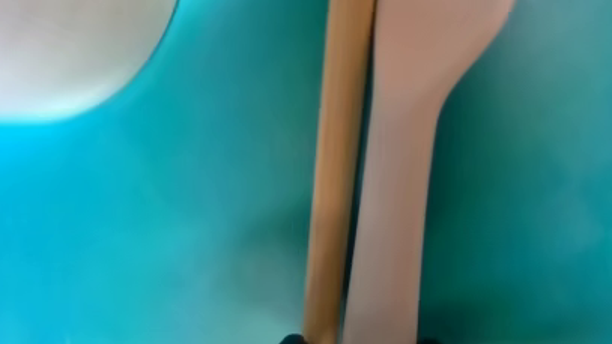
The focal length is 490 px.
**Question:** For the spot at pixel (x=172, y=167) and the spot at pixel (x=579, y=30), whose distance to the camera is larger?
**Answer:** My answer is the spot at pixel (x=172, y=167).

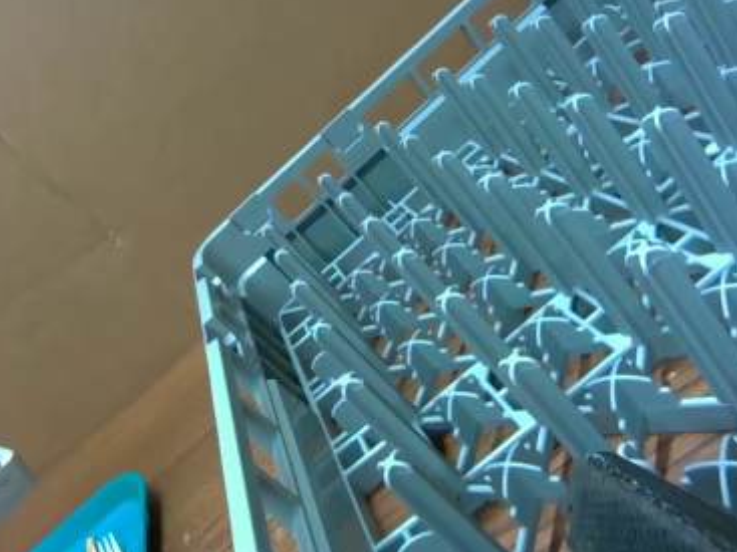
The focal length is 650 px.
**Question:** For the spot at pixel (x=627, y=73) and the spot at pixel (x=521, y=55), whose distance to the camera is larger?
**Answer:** My answer is the spot at pixel (x=521, y=55).

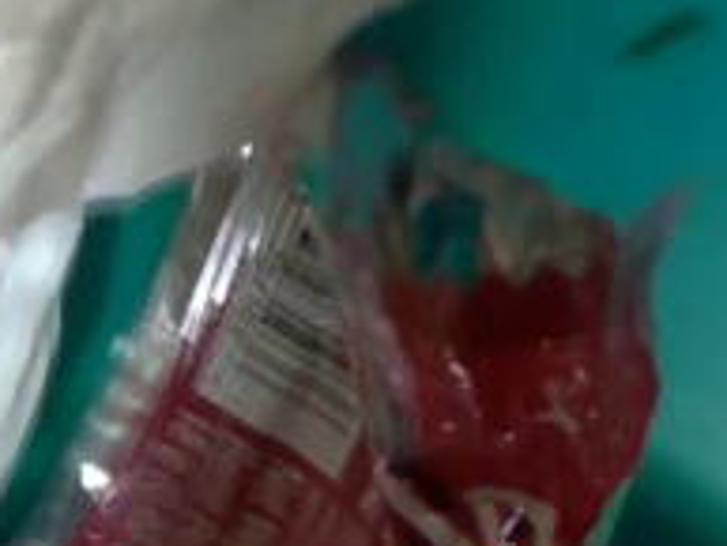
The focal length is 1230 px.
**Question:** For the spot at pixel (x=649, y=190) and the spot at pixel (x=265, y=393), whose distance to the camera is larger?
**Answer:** My answer is the spot at pixel (x=649, y=190).

